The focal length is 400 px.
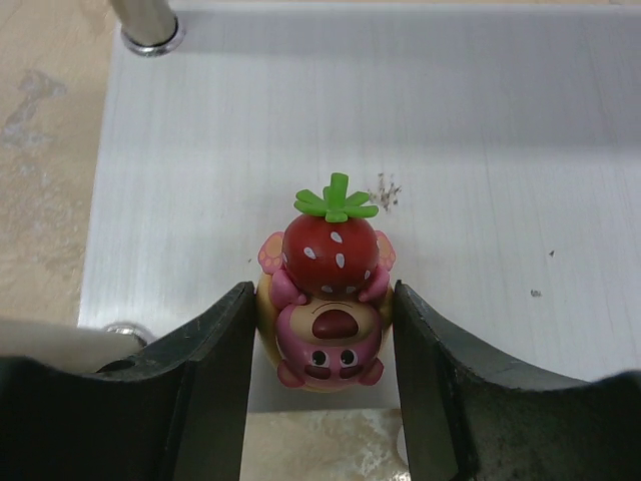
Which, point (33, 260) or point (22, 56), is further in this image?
point (22, 56)

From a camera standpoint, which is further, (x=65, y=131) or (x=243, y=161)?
(x=65, y=131)

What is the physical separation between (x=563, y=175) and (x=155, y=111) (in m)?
0.195

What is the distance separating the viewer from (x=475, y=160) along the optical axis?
0.185m

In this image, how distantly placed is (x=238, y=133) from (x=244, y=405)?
120mm

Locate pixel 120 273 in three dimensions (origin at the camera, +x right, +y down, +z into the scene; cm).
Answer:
(-8.7, 1.1, 16.4)

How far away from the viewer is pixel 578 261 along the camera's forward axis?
0.175 m

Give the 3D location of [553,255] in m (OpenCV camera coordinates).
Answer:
(0.101, 0.004, 0.175)

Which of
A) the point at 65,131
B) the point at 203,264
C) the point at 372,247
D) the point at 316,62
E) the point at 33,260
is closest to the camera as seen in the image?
the point at 372,247

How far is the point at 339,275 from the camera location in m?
0.118

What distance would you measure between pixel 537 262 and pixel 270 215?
120 mm

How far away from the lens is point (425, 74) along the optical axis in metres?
0.196

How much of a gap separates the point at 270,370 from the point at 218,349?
0.229ft

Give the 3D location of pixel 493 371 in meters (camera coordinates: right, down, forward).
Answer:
(0.029, 0.022, 0.070)

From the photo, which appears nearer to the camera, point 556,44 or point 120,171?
point 120,171

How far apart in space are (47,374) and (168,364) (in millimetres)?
37

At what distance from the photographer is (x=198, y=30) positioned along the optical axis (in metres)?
0.196

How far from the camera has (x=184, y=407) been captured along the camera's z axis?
2.82 inches

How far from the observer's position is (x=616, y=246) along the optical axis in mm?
178

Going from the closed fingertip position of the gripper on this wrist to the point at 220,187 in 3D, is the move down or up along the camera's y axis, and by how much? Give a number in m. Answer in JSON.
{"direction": "up", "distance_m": 0.044}

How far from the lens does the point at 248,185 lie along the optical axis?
177mm

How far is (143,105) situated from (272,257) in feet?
0.361

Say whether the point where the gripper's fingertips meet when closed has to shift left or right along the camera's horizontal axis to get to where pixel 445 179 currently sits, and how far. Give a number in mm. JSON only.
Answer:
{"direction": "right", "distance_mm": 55}

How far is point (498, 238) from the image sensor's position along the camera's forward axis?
176 mm

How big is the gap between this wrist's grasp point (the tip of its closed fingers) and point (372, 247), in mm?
35

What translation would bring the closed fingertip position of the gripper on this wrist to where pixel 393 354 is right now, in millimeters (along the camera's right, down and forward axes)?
(28, 26, 12)

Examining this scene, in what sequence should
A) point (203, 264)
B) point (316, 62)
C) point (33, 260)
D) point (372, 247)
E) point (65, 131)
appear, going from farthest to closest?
point (65, 131)
point (33, 260)
point (316, 62)
point (203, 264)
point (372, 247)
